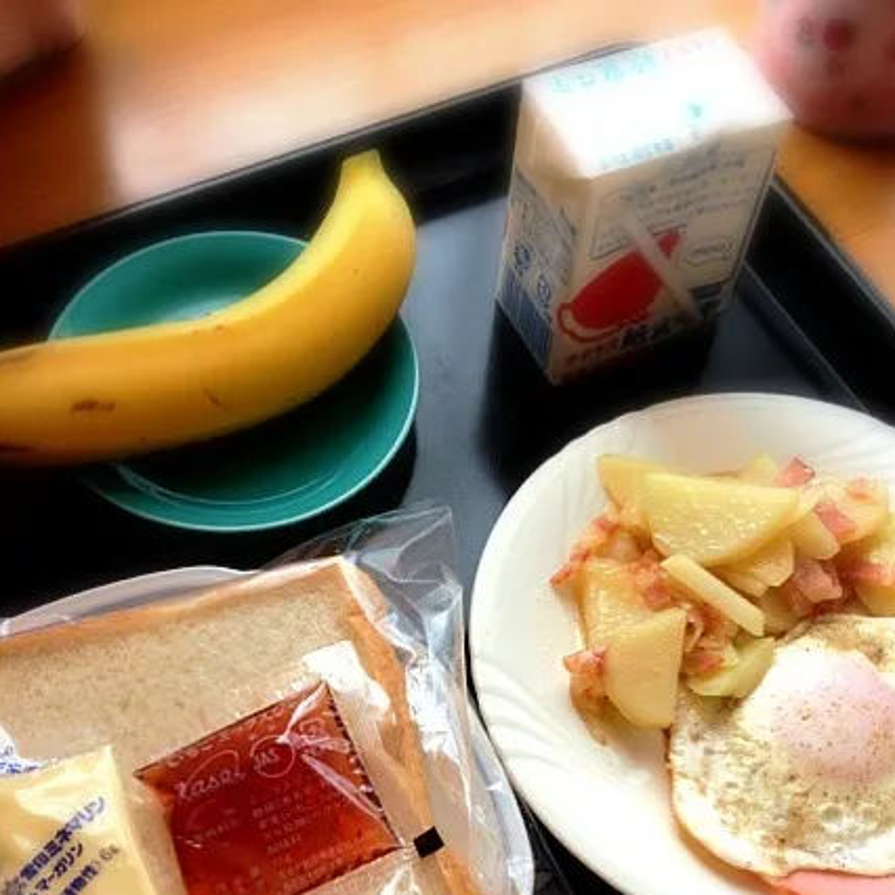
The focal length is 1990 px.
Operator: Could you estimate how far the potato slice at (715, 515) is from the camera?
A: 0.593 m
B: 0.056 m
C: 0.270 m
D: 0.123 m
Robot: A
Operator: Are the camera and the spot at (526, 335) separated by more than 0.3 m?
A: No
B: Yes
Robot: B
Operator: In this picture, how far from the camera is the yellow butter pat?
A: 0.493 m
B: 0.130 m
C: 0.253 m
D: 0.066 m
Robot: A
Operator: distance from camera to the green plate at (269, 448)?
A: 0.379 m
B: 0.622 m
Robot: B
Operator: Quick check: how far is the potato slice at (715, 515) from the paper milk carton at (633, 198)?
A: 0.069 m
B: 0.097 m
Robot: B
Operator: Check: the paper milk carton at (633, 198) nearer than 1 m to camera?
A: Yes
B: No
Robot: A
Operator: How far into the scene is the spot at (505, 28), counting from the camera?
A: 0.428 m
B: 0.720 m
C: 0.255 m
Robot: B
